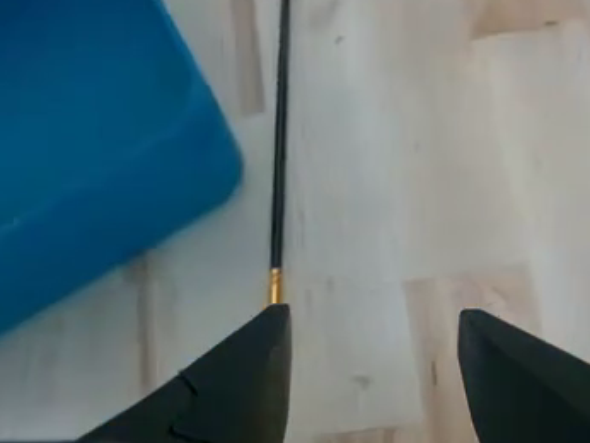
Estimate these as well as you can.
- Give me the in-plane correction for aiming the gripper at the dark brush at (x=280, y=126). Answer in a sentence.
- I'd say 1.1 in left and 0.8 in up.
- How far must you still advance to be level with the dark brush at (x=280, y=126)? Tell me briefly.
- 5.1 in.
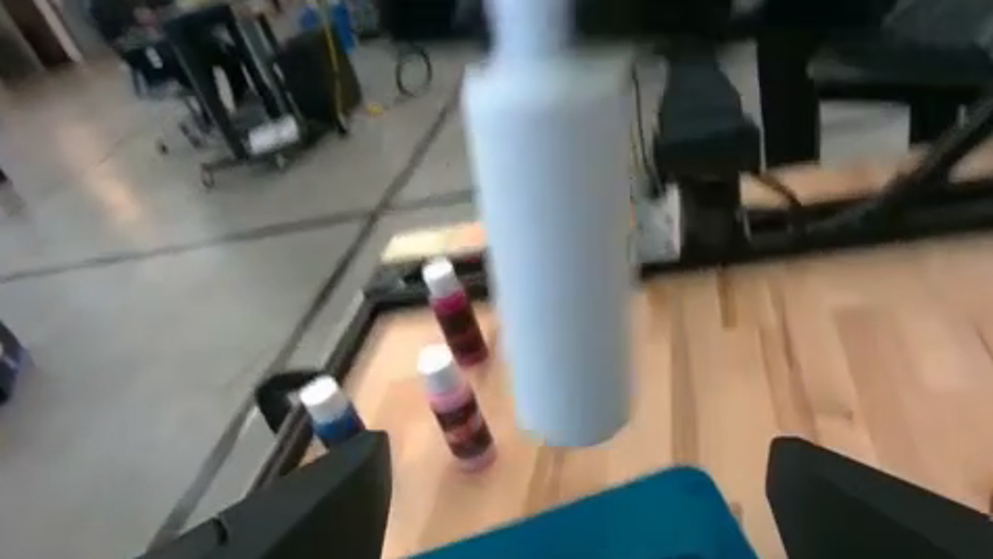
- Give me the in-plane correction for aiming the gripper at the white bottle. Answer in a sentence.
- I'd say 0.0 in left and 1.0 in up.
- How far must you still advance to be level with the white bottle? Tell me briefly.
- 4.3 in.
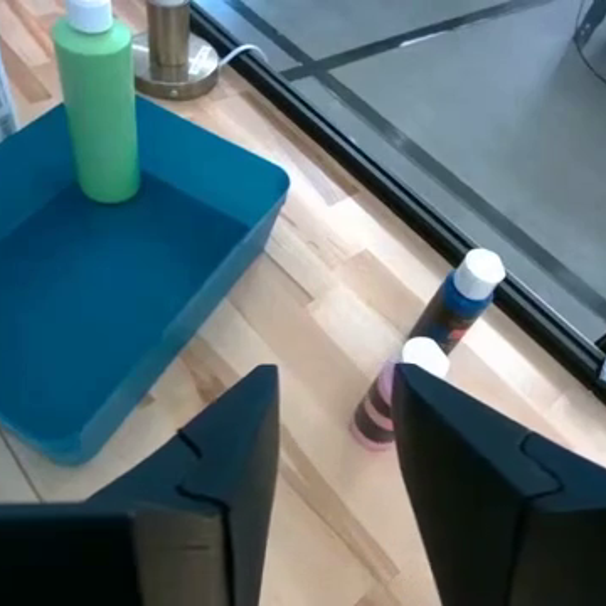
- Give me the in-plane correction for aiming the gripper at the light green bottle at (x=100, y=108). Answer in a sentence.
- I'd say 5.8 in left and 1.8 in up.
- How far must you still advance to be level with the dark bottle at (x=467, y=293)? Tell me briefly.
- 9.4 in.
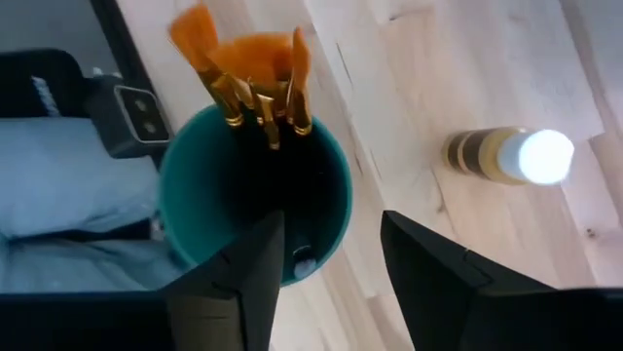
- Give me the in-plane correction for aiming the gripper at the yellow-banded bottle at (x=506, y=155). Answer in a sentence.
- I'd say 3.6 in right and 0.3 in up.
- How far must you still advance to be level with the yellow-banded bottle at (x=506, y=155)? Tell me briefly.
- 2.4 in.
